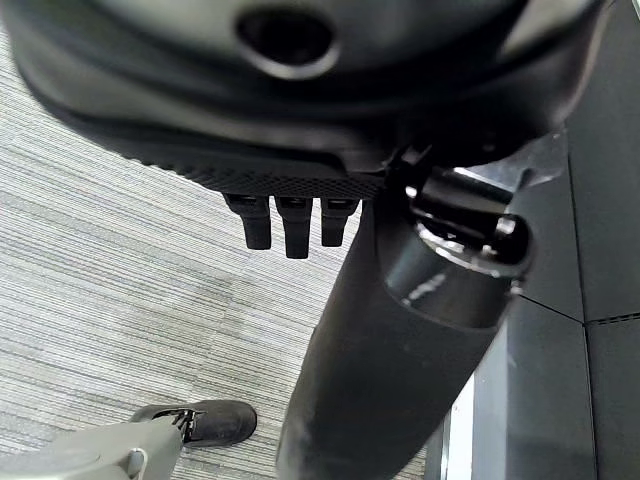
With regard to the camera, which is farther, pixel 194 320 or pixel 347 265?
pixel 194 320

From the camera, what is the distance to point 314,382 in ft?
0.32

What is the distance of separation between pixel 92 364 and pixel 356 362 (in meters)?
0.57

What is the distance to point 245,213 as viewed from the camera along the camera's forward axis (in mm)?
125

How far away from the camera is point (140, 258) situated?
0.54 meters

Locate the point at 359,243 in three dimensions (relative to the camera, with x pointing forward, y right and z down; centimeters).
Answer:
(8.3, 0.7, -0.2)

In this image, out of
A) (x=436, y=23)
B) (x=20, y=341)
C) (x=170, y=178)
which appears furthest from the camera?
(x=170, y=178)

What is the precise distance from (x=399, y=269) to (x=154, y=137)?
5.7 centimetres

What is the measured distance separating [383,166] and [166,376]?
0.58 meters

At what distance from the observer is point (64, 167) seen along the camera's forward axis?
21.40 inches

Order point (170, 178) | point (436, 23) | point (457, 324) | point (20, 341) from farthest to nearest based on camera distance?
point (170, 178), point (20, 341), point (457, 324), point (436, 23)

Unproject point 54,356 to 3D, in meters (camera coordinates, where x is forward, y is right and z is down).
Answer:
(0.465, -0.433, 0.162)

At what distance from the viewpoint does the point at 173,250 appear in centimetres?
56.2

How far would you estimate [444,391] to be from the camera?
0.261 ft

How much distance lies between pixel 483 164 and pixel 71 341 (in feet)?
2.06

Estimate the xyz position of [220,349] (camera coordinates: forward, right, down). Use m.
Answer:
(0.545, -0.205, 0.176)

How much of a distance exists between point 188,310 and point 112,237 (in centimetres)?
18.4

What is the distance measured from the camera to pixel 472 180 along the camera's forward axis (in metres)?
0.06

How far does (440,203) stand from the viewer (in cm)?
6.7

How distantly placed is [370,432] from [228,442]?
0.51 meters

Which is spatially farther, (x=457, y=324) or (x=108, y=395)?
(x=108, y=395)

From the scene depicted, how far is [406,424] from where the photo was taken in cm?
8.8

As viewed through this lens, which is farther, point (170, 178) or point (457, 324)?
point (170, 178)
